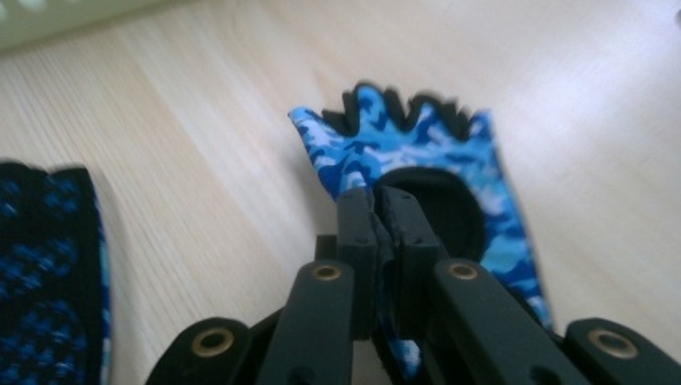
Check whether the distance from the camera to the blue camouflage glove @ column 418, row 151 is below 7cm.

no

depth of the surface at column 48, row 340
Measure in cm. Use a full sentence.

The camera sees the surface at column 48, row 340 at a depth of 10.6cm.

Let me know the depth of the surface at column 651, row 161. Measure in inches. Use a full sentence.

The camera sees the surface at column 651, row 161 at a depth of 6.6in.

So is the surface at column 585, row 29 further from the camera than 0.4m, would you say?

no

